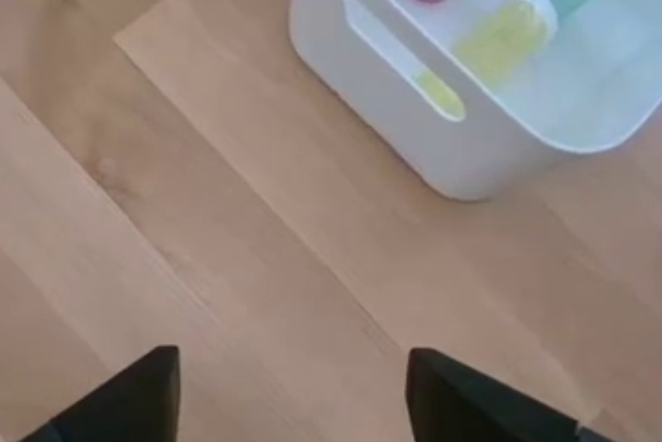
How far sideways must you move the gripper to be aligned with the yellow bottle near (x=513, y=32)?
Approximately 102 mm to the right.

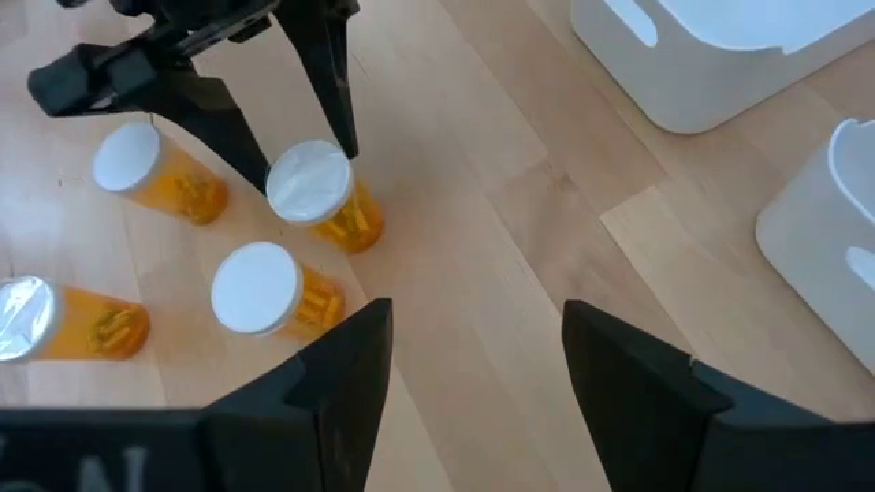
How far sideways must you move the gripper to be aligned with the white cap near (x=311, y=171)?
Approximately 75 mm to the left.

